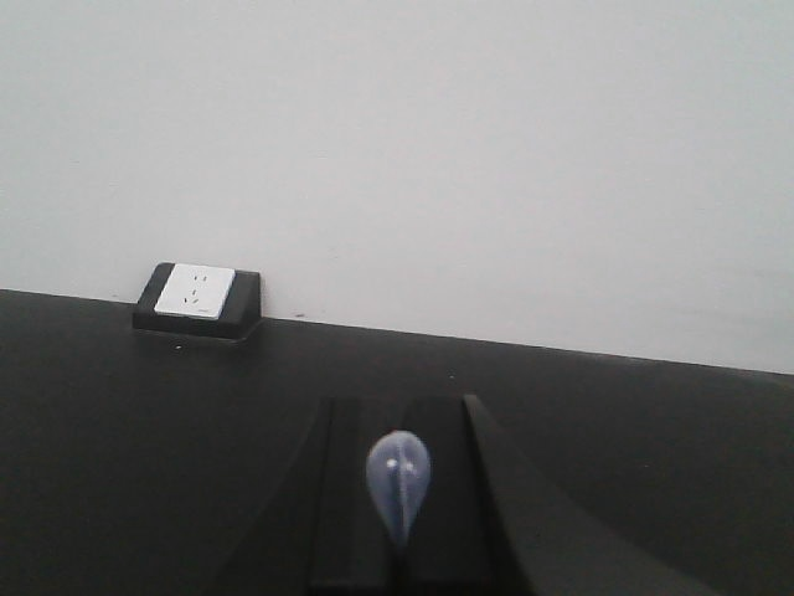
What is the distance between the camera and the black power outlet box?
Approximately 81.8 cm

